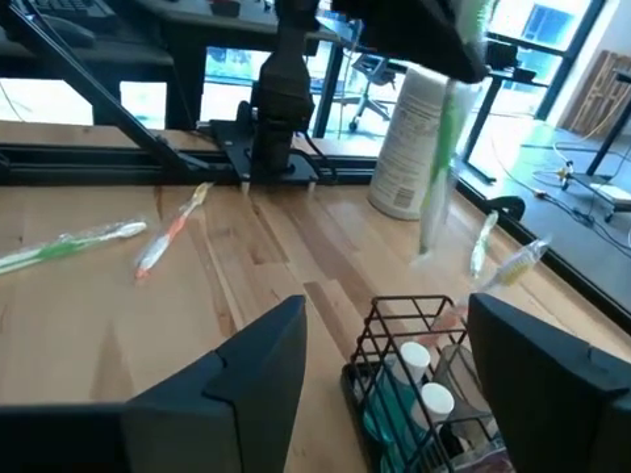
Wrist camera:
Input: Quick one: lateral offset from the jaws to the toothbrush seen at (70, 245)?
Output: left 297 mm
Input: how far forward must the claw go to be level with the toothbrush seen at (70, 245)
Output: 298 mm
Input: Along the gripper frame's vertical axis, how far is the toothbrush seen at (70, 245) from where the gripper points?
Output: down 102 mm
